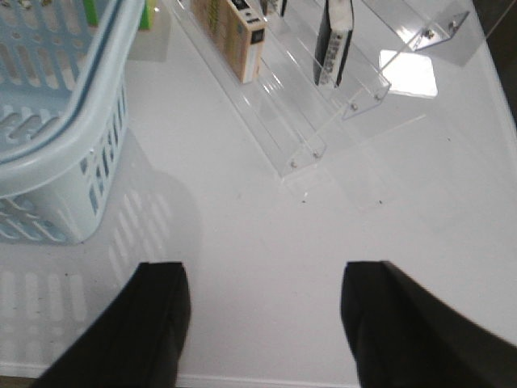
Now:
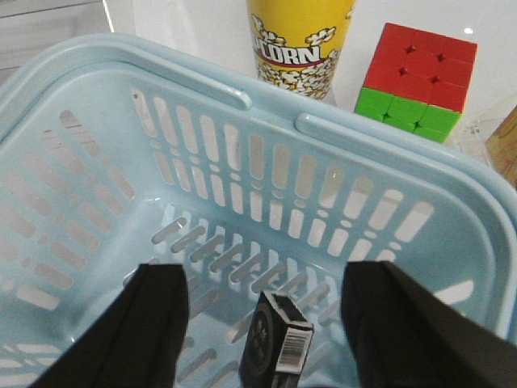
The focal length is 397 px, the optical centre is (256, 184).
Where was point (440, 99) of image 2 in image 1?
out of view
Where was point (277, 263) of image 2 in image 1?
[29, 112]
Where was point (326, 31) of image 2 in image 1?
out of view
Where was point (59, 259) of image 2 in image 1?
out of view
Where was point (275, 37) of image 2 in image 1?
out of view
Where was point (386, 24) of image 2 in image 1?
out of view
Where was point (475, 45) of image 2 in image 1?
out of view
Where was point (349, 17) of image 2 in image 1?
out of view
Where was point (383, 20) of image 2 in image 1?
out of view
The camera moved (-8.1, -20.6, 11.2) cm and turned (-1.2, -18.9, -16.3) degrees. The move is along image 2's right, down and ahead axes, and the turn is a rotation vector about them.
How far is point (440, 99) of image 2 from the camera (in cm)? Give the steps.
Match in image 1: out of view, so can't triangulate
Depth ≈ 35.0 cm
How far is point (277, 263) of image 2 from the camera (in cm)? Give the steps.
Match in image 1: (29, 112)
Lens distortion: small
With the camera's turn undone = (29, 112) rotated by (1.2, 18.9, 16.3) degrees = (204, 74)
Shift in y = 74 - 263 = -189 px
Pixels from centre = 74 - 184 = -110 px
Depth = (focal length * move down - pixels from centre * move ahead) / shift = (397 * (-20.6) - (-110) * 11.2) / (-189) = (-8178.2 - (-1232)) / (-189) = -6946.2 / (-189) = 36.8 cm
